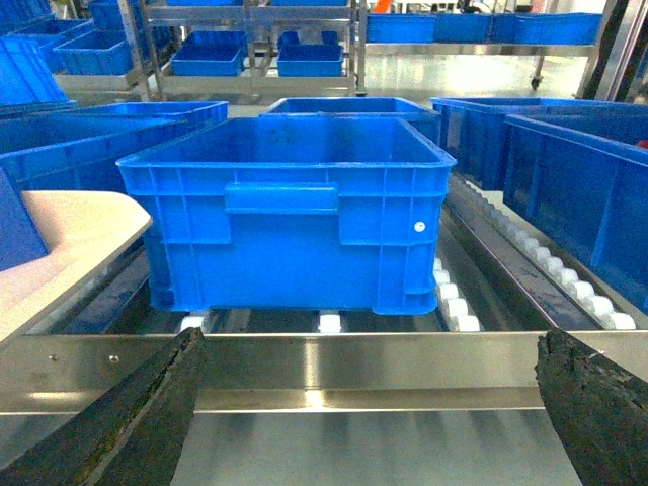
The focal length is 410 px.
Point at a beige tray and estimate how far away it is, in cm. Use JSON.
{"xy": [62, 249], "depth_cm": 34.7}
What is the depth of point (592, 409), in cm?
8.0
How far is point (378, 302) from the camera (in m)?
0.43
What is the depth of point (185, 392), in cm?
8.8
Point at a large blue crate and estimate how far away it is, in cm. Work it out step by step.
Location: (289, 219)
Endpoints: (151, 213), (439, 213)
Span in the image = 439 - 151 = 288 px
Actual span ≈ 28.0 cm
Depth = focal length · actual span / span in the image = 410 · 28.0 / 288 = 39.9 cm
